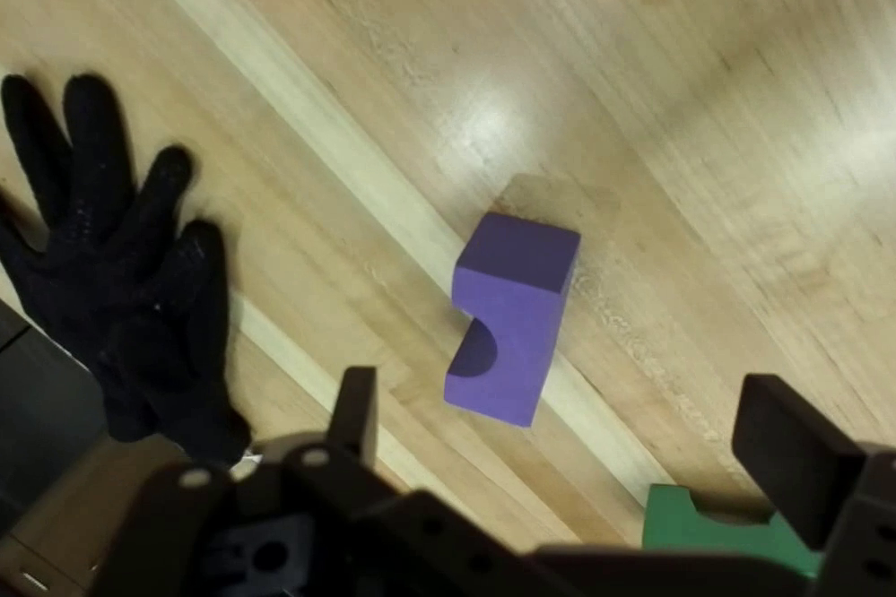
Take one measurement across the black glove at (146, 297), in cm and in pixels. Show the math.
Physical size ≈ 25.4 cm
Opposite edges: (13, 74), (242, 458)
Apparent size = √((242 − 13)² + (458 − 74)²) = 447 px
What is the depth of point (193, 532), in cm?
9.3
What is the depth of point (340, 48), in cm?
23.5
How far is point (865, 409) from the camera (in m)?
0.250
